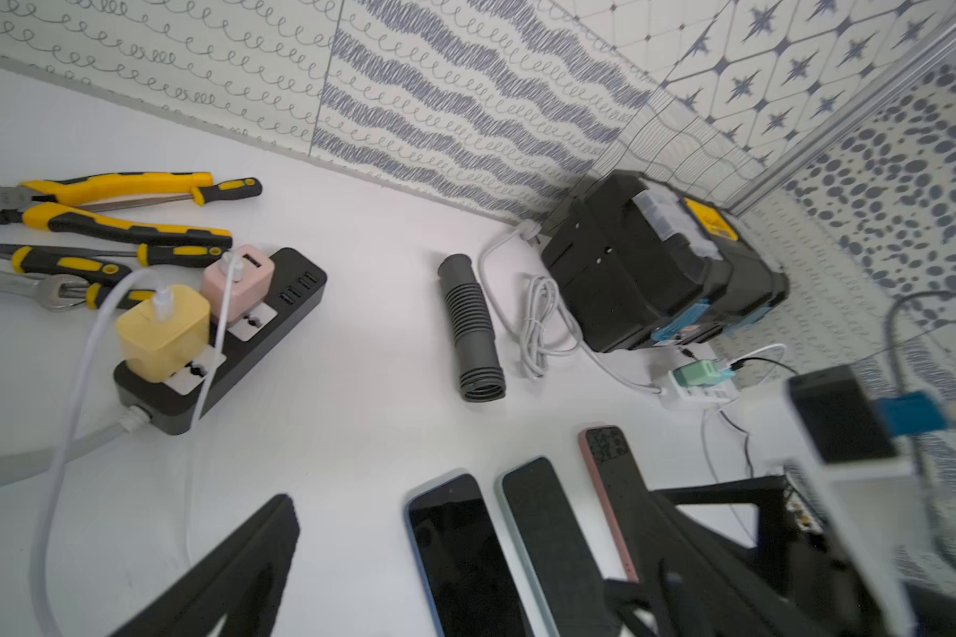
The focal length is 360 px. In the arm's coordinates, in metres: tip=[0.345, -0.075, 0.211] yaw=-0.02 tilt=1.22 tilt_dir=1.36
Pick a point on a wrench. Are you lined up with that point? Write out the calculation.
Wrench: pixel (42, 290)
Spot straight below the gripper: (324, 584)
Error right in the picture ≈ -0.211 m
Error up in the picture ≈ 0.134 m
Picture right, in the arm's axes = (cos(yaw), sin(yaw)) = (cos(-0.02), sin(-0.02)) = (1.000, -0.020)
Picture up, in the arm's axes = (-sin(yaw), cos(yaw)) = (0.020, 1.000)
Move = error right × picture right + error up × picture up = -0.211 × (1.000, -0.020) + 0.134 × (0.020, 1.000) = (-0.208, 0.138) m
Goal = tip + move = (0.345, -0.075) + (-0.208, 0.138) = (0.137, 0.063) m
Distance to move = √((-0.208)² + 0.138²) = 0.250 m
Lined up (within 0.02 m)? 0.250 ≥ 0.02, so no
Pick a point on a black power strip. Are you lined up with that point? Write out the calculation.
Black power strip: pixel (293, 295)
Spot straight below the gripper: (324, 584)
Error right in the picture ≈ -0.073 m
Error up in the picture ≈ 0.175 m
Picture right, in the arm's axes = (cos(yaw), sin(yaw)) = (cos(-0.02), sin(-0.02)) = (1.000, -0.020)
Picture up, in the arm's axes = (-sin(yaw), cos(yaw)) = (0.020, 1.000)
Move = error right × picture right + error up × picture up = -0.073 × (1.000, -0.020) + 0.175 × (0.020, 1.000) = (-0.069, 0.176) m
Goal = tip + move = (0.345, -0.075) + (-0.069, 0.176) = (0.276, 0.101) m
Distance to move = √((-0.069)² + 0.176²) = 0.189 m
Lined up (within 0.02 m)? 0.189 ≥ 0.02, so no
